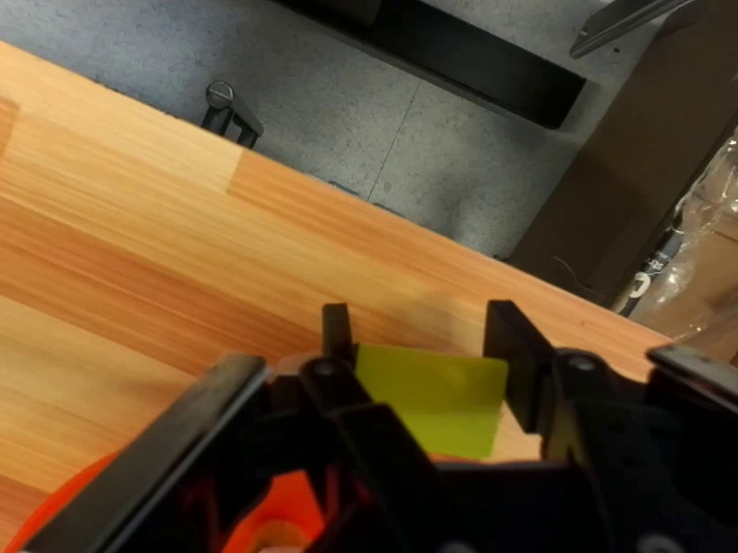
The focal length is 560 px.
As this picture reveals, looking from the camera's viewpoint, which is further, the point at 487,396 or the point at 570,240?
the point at 570,240

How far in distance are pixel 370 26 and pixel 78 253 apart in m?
0.607

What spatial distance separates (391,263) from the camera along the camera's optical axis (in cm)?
19.0

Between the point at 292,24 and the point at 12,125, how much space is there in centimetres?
60.2

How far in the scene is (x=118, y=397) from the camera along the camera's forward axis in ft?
0.617

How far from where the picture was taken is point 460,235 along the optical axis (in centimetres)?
77.2

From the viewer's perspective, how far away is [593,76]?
74.7cm

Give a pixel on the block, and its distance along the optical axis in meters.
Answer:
(433, 399), 0.156 meters

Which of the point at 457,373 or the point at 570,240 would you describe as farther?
the point at 570,240

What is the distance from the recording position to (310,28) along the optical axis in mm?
713

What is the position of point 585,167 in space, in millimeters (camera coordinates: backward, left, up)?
(-690, -255, 130)

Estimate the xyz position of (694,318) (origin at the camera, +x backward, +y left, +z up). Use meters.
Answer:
(-0.769, -0.423, -0.055)

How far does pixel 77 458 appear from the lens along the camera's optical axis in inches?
7.49

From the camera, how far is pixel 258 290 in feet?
0.613

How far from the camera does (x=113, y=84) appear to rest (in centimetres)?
70.5

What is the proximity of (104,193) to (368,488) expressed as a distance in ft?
0.461

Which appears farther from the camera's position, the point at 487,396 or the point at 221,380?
the point at 487,396

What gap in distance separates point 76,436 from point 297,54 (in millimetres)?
628
